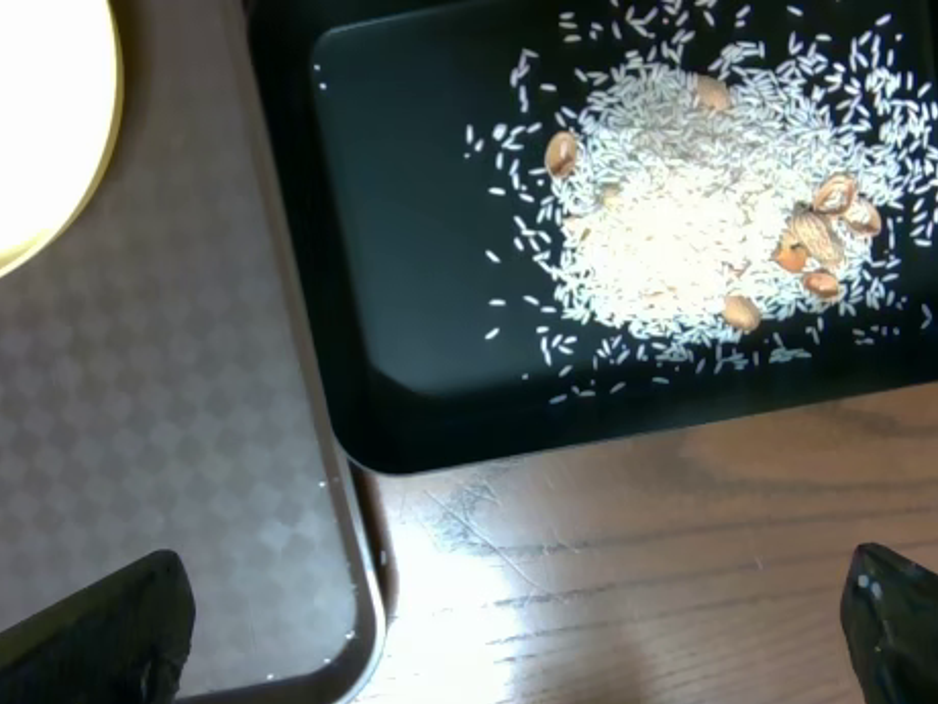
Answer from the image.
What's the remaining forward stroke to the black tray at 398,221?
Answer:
Roughly 0.201 metres.
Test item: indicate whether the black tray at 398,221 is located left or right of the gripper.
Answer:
Left.
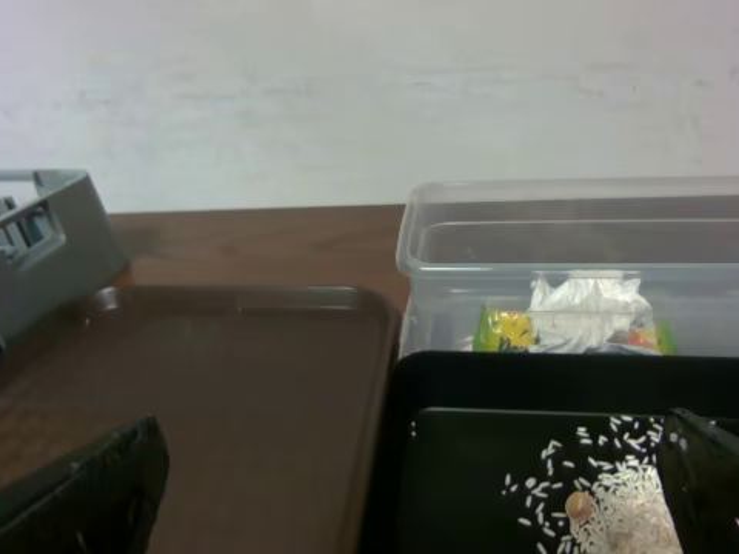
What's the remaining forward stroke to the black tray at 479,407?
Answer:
Roughly 0.185 metres.
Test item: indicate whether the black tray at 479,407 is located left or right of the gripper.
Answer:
Right.
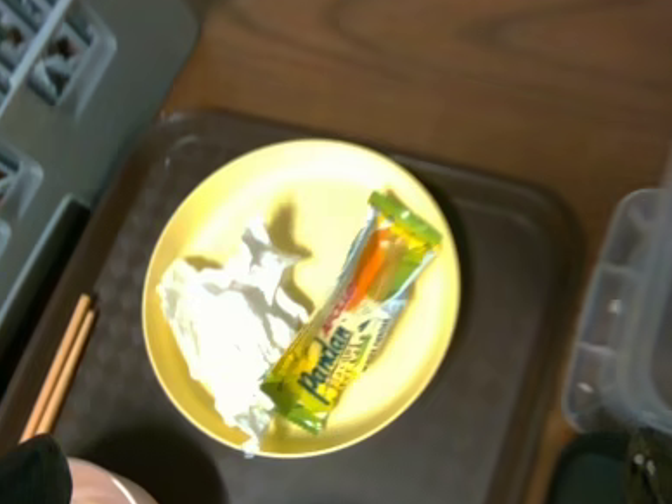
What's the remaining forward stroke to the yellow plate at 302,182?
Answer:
Roughly 0.272 metres.
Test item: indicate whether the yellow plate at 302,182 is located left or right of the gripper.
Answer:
Left.
